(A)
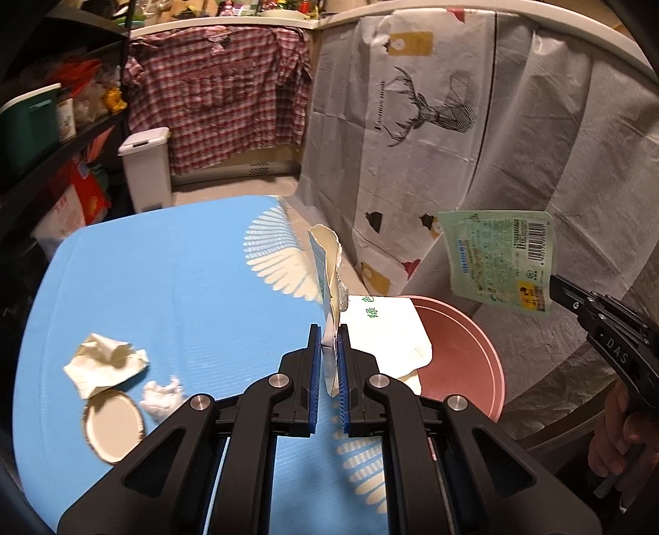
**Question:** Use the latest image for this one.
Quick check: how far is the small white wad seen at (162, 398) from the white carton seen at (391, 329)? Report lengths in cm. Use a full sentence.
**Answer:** As the crow flies, the small white wad seen at (162, 398) to the white carton seen at (391, 329) is 20.3 cm.

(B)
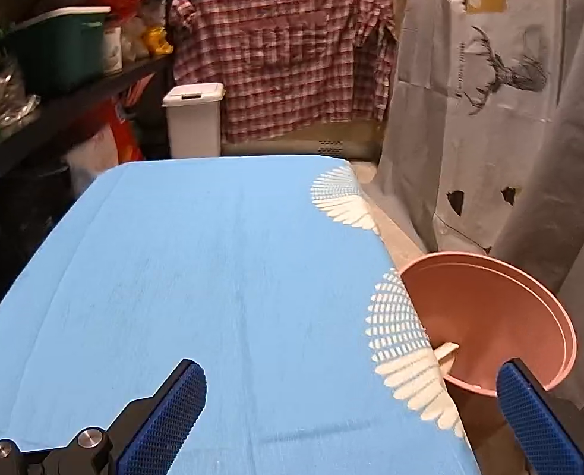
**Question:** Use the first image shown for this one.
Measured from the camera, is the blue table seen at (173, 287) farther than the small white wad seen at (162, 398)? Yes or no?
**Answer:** yes

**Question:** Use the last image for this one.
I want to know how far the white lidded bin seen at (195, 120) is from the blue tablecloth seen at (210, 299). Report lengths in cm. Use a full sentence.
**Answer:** The real-world distance between the white lidded bin seen at (195, 120) and the blue tablecloth seen at (210, 299) is approximately 90.3 cm.

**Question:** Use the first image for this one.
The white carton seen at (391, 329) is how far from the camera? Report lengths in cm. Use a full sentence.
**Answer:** The photo places the white carton seen at (391, 329) at a depth of 18.9 cm.

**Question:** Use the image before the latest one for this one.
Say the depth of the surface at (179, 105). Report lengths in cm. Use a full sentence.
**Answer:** The photo places the surface at (179, 105) at a depth of 74.3 cm.

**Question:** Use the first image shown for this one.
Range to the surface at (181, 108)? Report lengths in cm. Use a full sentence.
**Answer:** The distance from the camera to the surface at (181, 108) is 75.8 cm.

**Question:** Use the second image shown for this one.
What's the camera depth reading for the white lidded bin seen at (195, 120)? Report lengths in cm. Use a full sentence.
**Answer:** The white lidded bin seen at (195, 120) has a depth from the camera of 111.1 cm.

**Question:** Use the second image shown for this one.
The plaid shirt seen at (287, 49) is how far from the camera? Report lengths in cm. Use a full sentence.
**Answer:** The depth at the plaid shirt seen at (287, 49) is 120.3 cm.

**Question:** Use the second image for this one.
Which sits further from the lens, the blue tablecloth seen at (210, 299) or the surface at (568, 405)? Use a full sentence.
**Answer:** Comparing the surface at (568, 405) with the blue tablecloth seen at (210, 299), the object at greater depth is the blue tablecloth seen at (210, 299).

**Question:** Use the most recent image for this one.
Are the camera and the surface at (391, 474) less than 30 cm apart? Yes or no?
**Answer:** yes

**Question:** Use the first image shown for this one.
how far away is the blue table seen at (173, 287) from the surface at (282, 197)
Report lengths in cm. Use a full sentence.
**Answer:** The actual distance between the surface at (282, 197) and the blue table seen at (173, 287) is close to 90.6 cm.

